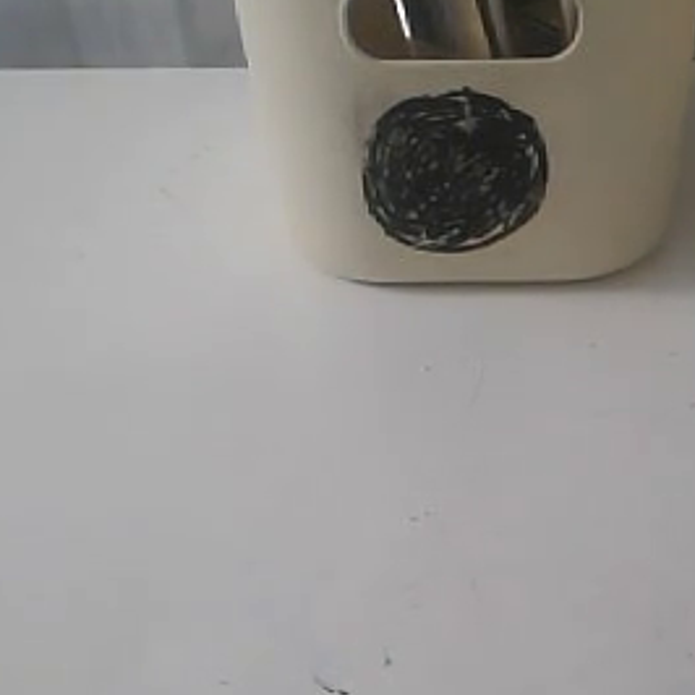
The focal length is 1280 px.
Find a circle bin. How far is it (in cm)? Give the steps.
Location: (427, 171)
Edges: (252, 86), (688, 86)
Apparent size = 688 - 252 = 436 px
Real size ≈ 15.6 cm
Distance from the camera = focal length × real size / apparent size = 1280 × 15.6 / 436 = 45.8 cm
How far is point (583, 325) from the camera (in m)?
0.48
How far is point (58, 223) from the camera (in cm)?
55.5
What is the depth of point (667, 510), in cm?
38.9
